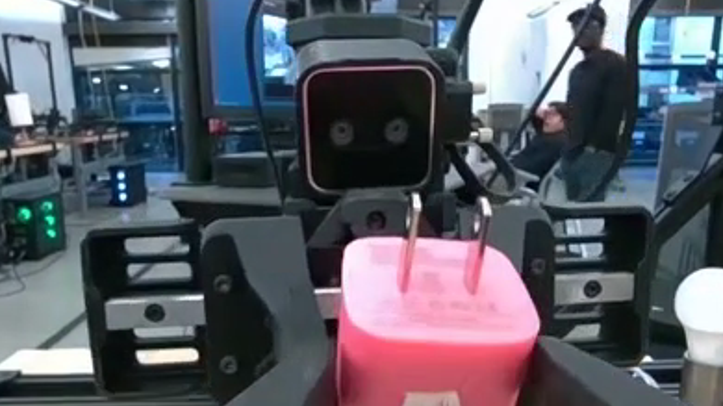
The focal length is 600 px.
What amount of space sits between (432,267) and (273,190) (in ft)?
3.083

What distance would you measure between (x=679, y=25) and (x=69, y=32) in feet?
17.730

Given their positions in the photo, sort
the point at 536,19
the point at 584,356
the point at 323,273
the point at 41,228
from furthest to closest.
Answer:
the point at 536,19 > the point at 41,228 > the point at 323,273 > the point at 584,356

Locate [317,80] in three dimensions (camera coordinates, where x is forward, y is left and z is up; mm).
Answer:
(200, 14, 40)

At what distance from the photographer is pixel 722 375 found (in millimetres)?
470

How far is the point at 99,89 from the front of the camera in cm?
580.1

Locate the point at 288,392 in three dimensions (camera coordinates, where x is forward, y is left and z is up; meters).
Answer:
(0.081, 0.010, -0.026)

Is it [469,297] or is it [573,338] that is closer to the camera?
[469,297]

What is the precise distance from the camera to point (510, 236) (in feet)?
0.601

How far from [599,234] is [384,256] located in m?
0.121

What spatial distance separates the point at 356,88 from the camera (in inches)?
7.99

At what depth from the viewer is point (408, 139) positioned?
0.213 metres

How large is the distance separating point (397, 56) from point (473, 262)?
0.365ft

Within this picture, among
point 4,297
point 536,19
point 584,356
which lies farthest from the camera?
point 536,19

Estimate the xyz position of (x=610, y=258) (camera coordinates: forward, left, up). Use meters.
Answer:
(0.206, -0.087, -0.019)

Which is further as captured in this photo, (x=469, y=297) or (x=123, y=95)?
(x=123, y=95)

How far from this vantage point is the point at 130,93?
5.860 m

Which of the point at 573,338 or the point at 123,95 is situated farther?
the point at 123,95

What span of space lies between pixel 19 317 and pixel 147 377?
3.611 meters

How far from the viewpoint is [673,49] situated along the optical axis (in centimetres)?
506.6

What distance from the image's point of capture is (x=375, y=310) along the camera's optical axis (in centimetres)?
10.1

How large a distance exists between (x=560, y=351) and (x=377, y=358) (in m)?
0.030

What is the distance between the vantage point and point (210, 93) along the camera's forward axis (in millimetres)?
951
